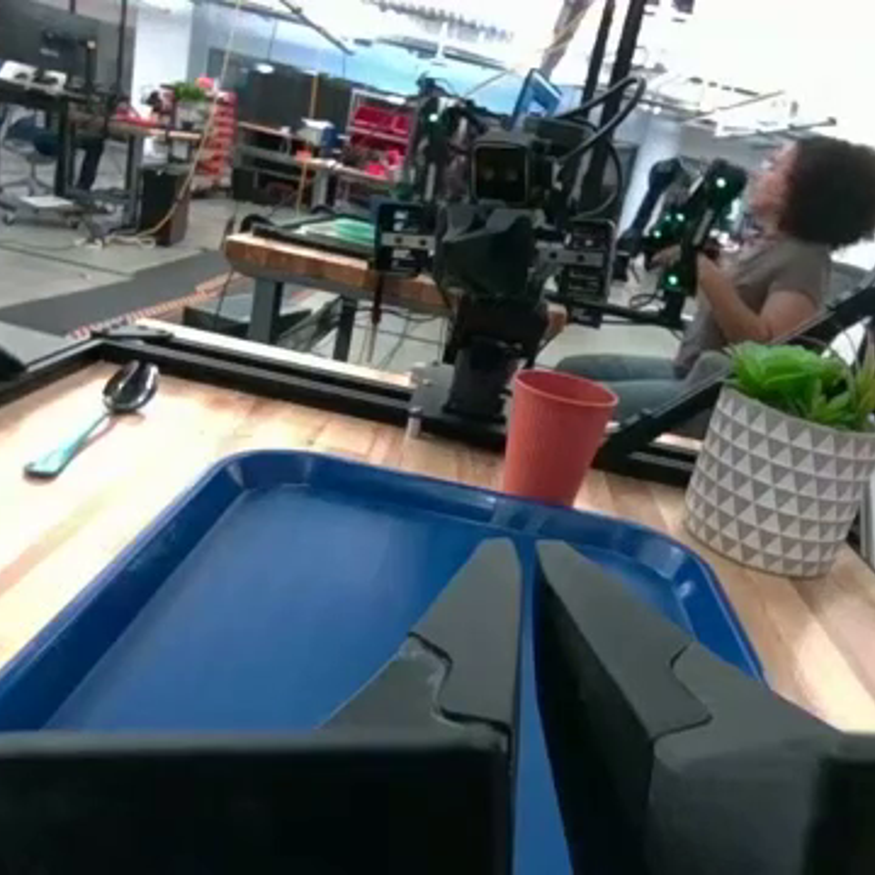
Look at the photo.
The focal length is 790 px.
offset from gripper axis to the tray near (227,616) - Left: 14 cm, down: 17 cm
the tray near (227,616) distance to camera - 41 cm
